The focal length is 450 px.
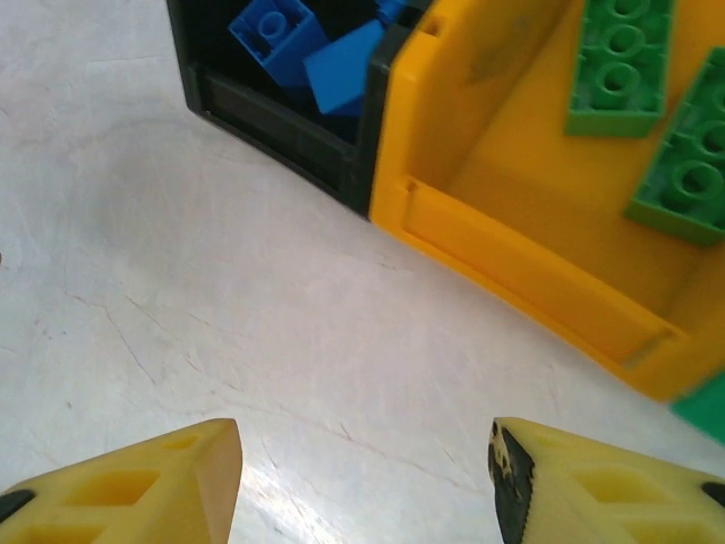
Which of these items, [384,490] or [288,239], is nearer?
[384,490]

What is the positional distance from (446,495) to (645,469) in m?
0.132

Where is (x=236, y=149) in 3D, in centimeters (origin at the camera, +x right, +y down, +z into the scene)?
(-6.8, -7.0, 25.0)

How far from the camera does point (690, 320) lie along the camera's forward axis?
5.24 inches

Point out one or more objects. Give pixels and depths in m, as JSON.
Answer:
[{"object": "yellow bin", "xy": [510, 266], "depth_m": 0.153}]

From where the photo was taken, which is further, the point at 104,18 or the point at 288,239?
the point at 104,18

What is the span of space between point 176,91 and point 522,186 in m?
0.214

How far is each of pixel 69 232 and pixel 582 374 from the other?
0.300 m

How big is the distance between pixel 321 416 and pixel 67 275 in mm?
189

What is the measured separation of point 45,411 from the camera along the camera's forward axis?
0.858 feet

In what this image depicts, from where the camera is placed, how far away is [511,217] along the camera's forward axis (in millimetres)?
190

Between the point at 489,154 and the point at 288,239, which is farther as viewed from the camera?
the point at 288,239

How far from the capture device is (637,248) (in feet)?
0.566

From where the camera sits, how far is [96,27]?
30.9cm

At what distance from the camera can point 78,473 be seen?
6.8cm

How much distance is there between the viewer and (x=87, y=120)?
0.295m

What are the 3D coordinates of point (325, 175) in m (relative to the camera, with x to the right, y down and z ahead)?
(-0.013, -0.041, 0.185)

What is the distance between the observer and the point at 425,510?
0.609 feet
